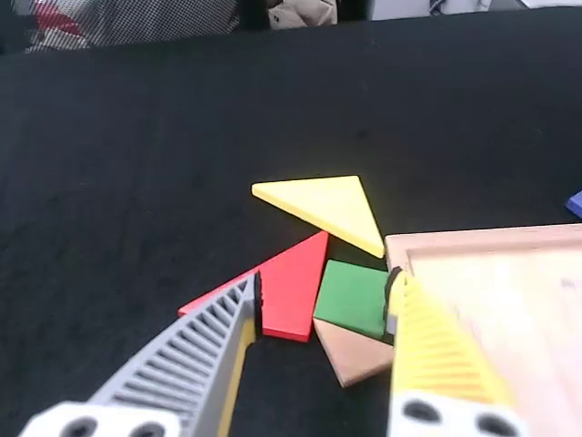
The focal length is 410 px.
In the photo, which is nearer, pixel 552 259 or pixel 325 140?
pixel 552 259

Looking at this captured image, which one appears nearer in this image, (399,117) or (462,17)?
(399,117)

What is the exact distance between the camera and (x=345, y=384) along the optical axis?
0.190 metres

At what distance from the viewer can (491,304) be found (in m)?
0.213

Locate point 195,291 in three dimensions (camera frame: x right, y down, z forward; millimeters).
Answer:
(-47, 43, 227)

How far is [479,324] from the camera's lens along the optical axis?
0.206 metres

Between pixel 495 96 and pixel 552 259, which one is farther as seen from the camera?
pixel 495 96

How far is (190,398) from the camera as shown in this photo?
0.081 meters

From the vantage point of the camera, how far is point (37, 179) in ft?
0.938

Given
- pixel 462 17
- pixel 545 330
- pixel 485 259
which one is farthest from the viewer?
pixel 462 17

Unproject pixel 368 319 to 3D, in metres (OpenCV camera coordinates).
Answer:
(0.043, 0.052, 0.205)

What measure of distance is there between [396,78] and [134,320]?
26.4 centimetres

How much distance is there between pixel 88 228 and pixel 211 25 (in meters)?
0.403

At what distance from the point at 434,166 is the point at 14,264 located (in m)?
0.268

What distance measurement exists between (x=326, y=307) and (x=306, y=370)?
3.2cm

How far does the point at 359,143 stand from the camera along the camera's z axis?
292 millimetres

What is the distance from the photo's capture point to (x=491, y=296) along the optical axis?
0.706 feet

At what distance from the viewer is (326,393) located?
19.1 cm

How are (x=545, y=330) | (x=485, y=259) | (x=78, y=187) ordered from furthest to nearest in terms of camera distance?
1. (x=78, y=187)
2. (x=485, y=259)
3. (x=545, y=330)

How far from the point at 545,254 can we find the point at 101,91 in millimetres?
340

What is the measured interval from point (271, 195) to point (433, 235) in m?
0.098

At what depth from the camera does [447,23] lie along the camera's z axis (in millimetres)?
384

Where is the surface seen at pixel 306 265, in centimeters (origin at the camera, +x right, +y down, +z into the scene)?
(1.4, 2.8, 22.5)
